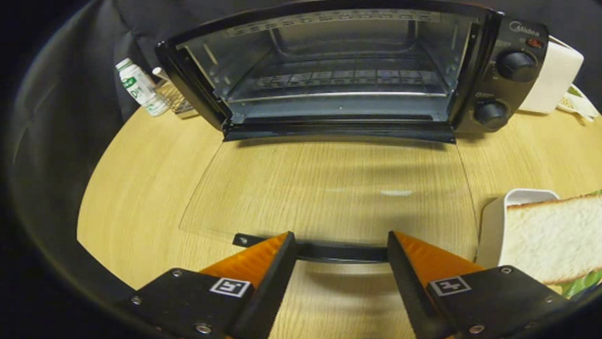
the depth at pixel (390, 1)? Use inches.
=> 4.5 inches
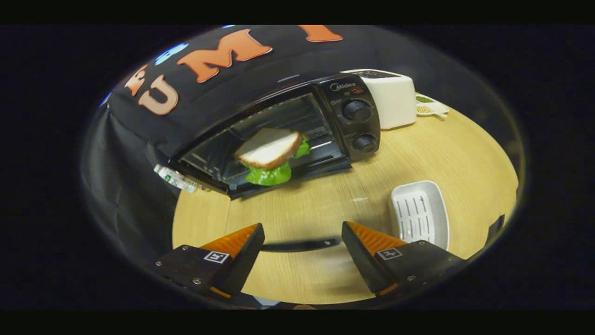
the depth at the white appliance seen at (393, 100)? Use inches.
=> 8.5 inches
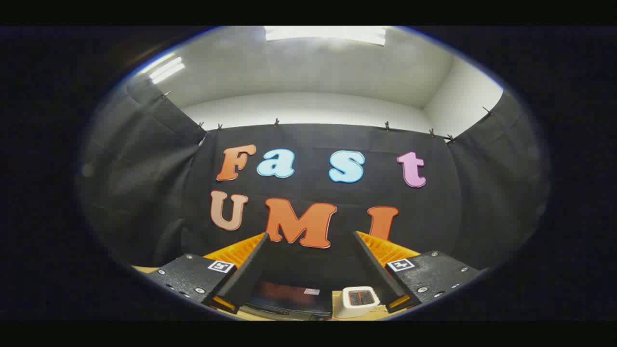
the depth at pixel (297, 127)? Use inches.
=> 38.8 inches
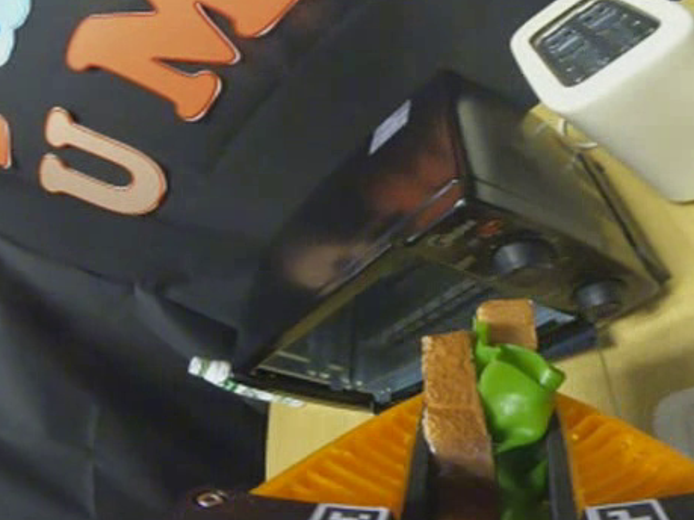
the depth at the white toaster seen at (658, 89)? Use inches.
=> 9.0 inches
